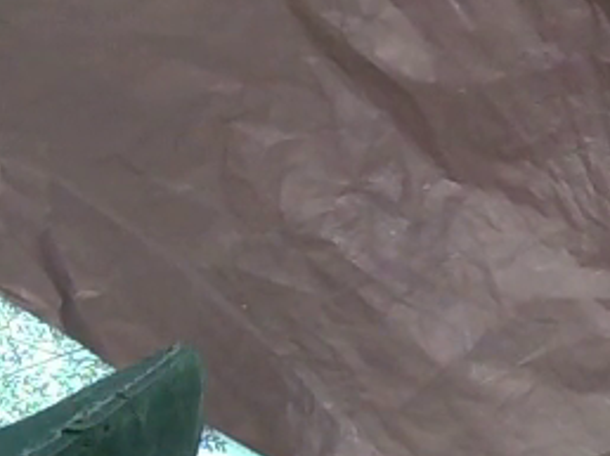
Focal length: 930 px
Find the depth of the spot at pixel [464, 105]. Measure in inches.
Roughly 15.0 in from the viewpoint.
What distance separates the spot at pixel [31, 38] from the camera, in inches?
The camera is 14.4 in from the spot at pixel [31, 38].
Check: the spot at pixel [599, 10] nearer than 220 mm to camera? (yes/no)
No.
